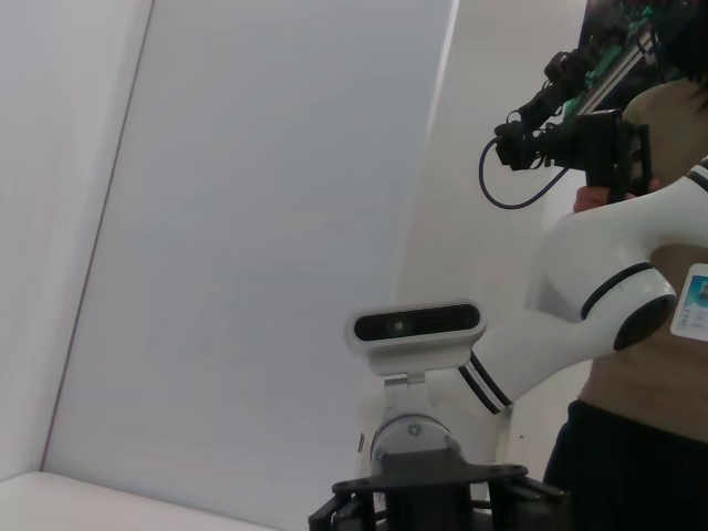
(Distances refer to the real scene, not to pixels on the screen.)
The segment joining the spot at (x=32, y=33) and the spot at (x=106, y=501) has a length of 52.5 cm.
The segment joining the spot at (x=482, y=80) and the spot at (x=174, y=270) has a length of 74.6 cm.
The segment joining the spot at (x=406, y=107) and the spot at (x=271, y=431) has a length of 42.6 cm.
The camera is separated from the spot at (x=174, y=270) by 82.5 cm.
